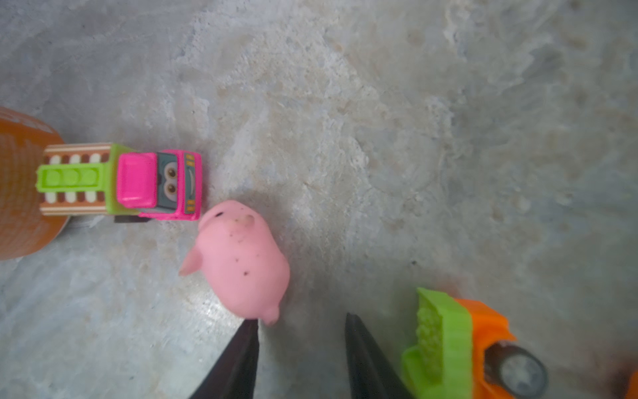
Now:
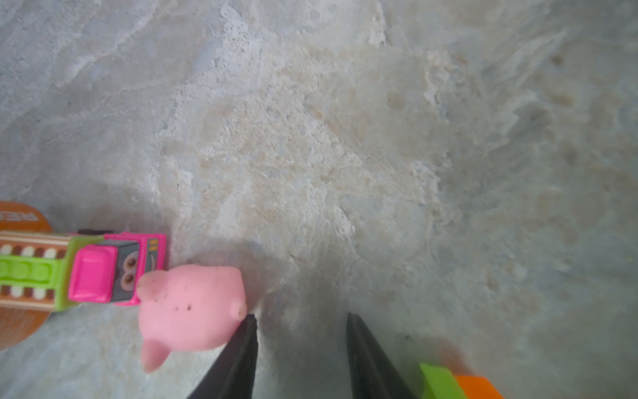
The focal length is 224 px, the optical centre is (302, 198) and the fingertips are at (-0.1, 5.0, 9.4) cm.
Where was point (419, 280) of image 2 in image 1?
[427, 209]
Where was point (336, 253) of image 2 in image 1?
[349, 182]
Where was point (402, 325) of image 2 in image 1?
[409, 250]
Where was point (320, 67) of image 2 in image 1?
[342, 1]
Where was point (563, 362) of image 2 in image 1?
[558, 288]
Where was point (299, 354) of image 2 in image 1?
[308, 275]
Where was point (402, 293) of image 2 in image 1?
[411, 221]
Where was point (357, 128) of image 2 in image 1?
[375, 62]
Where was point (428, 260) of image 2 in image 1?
[438, 191]
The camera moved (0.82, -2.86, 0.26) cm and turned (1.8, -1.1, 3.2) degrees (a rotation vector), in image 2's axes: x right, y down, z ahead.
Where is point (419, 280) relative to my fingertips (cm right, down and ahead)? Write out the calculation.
Same point in image 1: (427, 209)
Lens distortion: small
Corrected for the turn = (427, 209) rotated by (-1.8, 1.1, -3.2) degrees = (434, 209)
Shift in y = 209 − 280 = -71 px
Pixels from centre = 209 − 198 = 11 px
Depth = (focal length × move down − pixels from centre × move ahead) / shift = (224 × (-2.86) − 11 × 0.26) / (-71) = (-640.64 − 2.86) / (-71) = -643.5 / (-71) = 9.1 cm
Right of the camera ≈ 4.8 cm
Down from the camera ≈ 3.1 cm
Offset = (right, down, depth) − fingertips = (4.8, 3.1, 9.1) − (-0.1, 5.0, 9.4) = (4.9, -1.9, -0.3) cm
Between the fingers? no
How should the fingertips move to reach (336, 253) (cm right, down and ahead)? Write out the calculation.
Same point in image 1: (349, 182)
Lens distortion: small
Corrected for the turn = (349, 182) rotated by (-1.8, 1.1, -3.2) degrees = (353, 186)
Shift in y = 186 − 253 = -67 px
Pixels from centre = 186 − 198 = -12 px
Depth = (focal length × move down − pixels from centre × move ahead) / shift = (224 × (-2.86) − (-12) × 0.26) / (-67) = (-640.64 − (-3.12)) / (-67) = -637.52 / (-67) = 9.5 cm
Right of the camera = (x − centre x) × depth / focal length = (336 − 302) × 9.5 / 224 = 1.4 cm
Down from the camera = (y − centre y) × depth / focal length = (253 − 198) × 9.5 / 224 = 2.3 cm
Offset = (right, down, depth) − fingertips = (1.4, 2.3, 9.5) − (-0.1, 5.0, 9.4) = (1.5, -2.7, 0.1) cm
Between the fingers? no
